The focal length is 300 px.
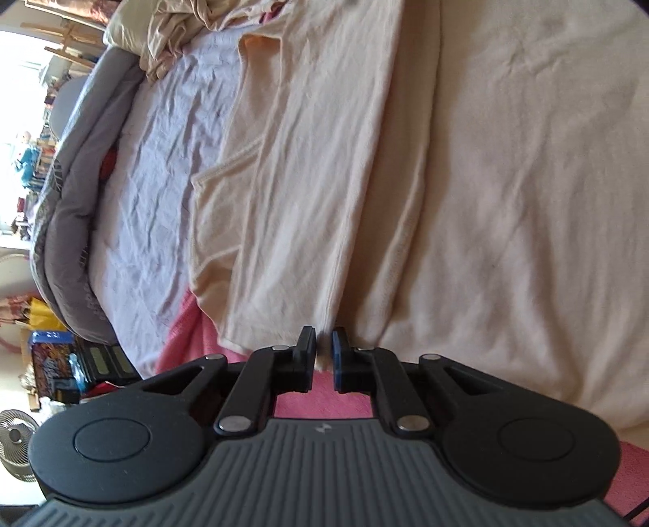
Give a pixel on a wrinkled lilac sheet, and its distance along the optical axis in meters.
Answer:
(162,162), 0.386 meters

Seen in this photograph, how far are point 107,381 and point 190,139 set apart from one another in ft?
4.653

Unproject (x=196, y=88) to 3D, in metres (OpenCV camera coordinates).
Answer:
(-0.192, -0.262, 0.368)

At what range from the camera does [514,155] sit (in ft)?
0.405

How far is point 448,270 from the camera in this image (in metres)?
0.139

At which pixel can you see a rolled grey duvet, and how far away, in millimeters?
(69, 211), 541 millimeters

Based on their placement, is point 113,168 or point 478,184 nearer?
point 478,184

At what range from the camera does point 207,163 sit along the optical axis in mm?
306

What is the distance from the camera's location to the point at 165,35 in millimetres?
401

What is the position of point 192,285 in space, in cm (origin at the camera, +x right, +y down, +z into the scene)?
(-11.2, 1.8, 24.1)

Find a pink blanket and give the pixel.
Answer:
(191, 337)

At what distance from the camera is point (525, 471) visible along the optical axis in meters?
0.039

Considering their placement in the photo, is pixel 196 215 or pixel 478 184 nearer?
pixel 478 184

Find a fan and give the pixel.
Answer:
(16, 438)

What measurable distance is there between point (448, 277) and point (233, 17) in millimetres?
454

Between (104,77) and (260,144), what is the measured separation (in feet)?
2.330

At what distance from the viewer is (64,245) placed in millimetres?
541

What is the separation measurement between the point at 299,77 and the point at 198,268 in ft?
0.593

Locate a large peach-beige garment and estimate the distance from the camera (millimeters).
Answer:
(507, 183), 125 millimeters

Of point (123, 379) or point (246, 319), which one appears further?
point (123, 379)

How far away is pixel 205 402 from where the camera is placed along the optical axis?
0.071m

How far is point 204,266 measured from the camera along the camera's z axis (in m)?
0.238
